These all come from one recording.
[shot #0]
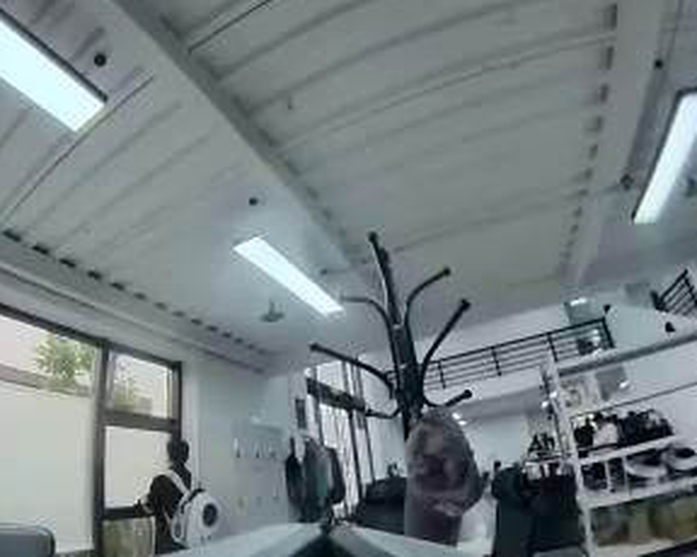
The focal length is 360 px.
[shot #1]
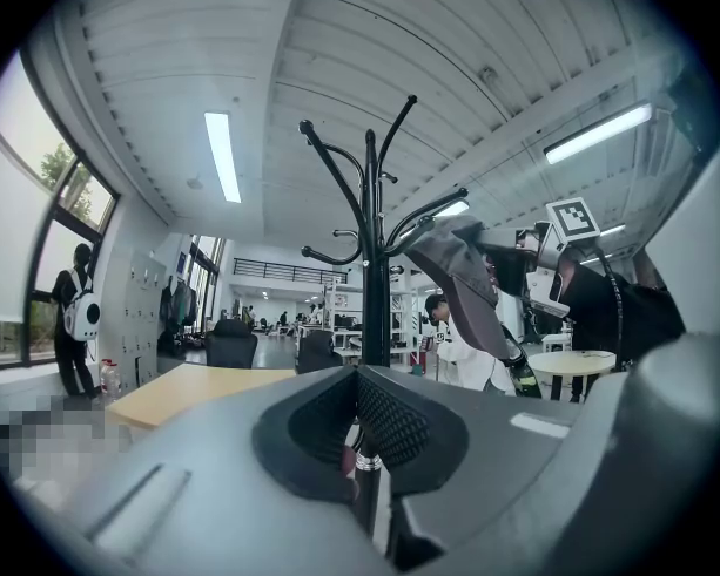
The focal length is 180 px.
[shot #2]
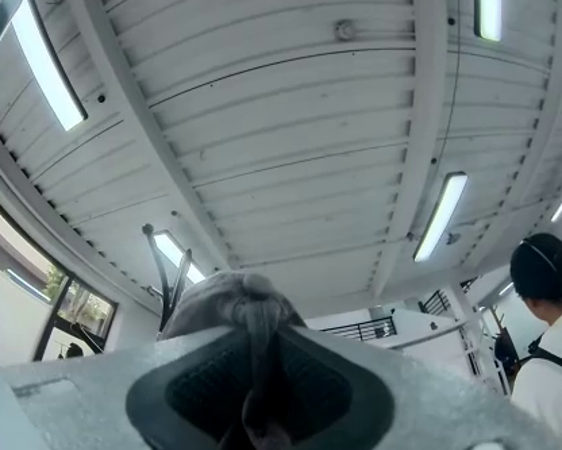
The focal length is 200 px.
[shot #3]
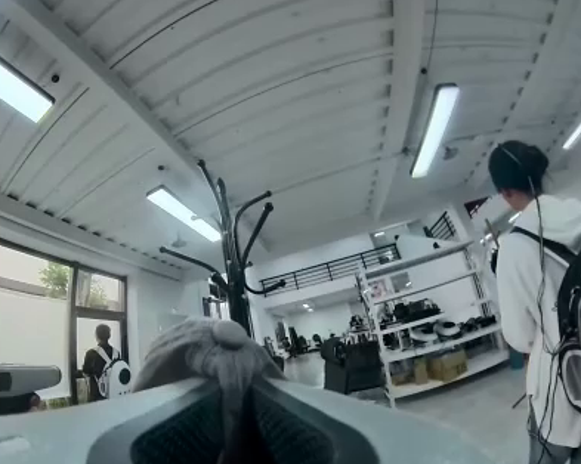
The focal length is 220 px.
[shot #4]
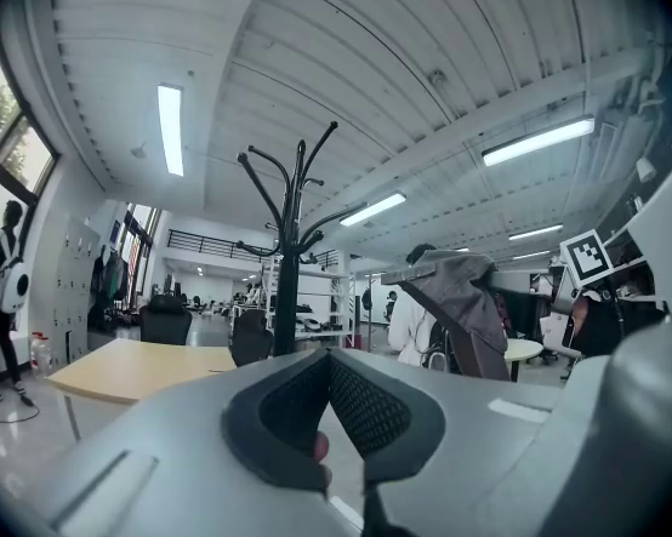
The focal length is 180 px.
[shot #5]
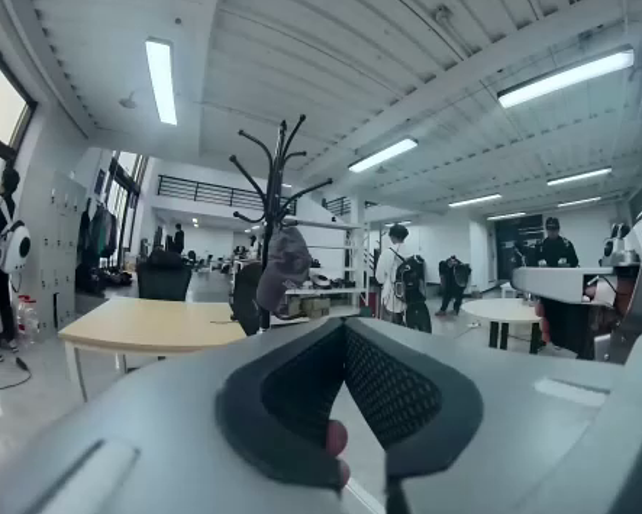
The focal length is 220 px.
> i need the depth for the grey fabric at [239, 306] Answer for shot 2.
0.10 m.
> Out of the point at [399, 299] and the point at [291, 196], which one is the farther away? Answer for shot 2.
The point at [399, 299].
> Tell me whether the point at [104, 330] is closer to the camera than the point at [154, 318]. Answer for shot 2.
Yes.
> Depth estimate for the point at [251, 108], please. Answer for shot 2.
1.23 m.
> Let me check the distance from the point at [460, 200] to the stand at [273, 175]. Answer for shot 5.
5.00 m.
